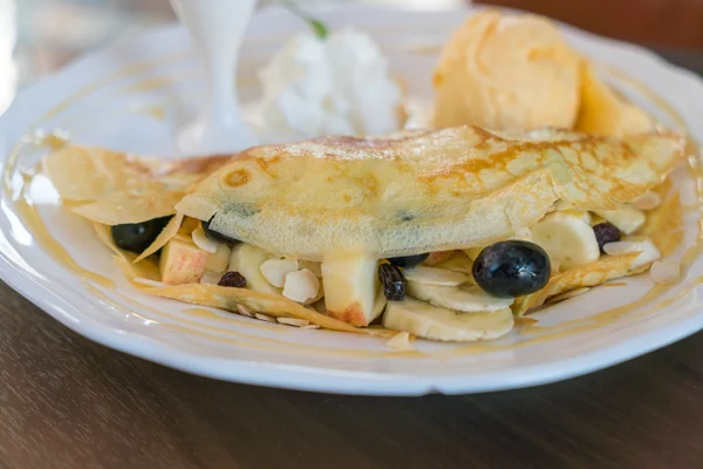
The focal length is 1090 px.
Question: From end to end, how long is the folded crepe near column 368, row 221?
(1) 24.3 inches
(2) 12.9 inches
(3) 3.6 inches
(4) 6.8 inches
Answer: (4) 6.8 inches

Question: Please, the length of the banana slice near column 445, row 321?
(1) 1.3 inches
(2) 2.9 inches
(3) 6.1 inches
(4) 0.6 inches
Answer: (1) 1.3 inches

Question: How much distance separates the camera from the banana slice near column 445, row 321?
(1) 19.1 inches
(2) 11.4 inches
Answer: (2) 11.4 inches

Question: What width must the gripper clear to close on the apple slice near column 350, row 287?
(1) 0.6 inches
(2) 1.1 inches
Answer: (1) 0.6 inches

